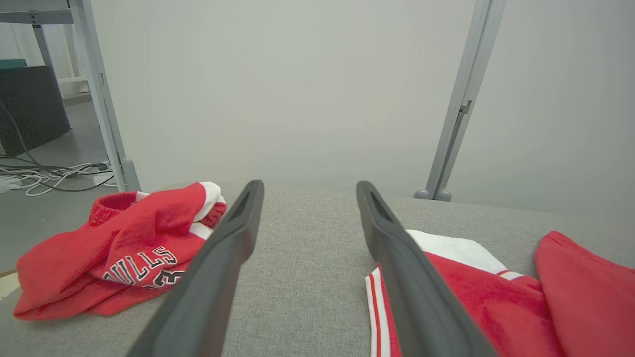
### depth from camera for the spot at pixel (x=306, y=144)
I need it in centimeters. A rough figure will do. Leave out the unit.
69

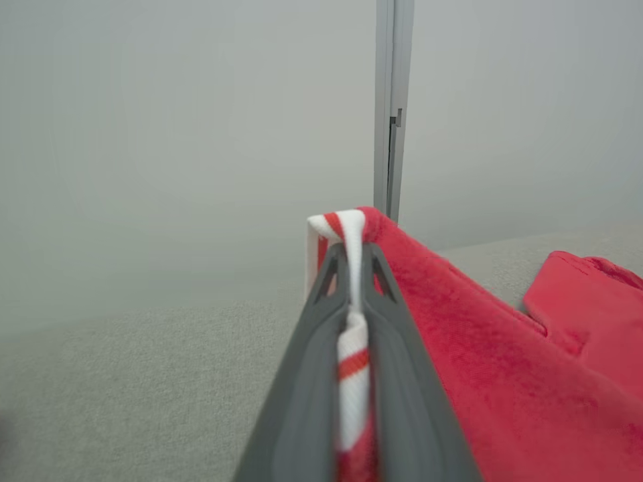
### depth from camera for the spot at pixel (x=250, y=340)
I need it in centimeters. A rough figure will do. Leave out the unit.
32

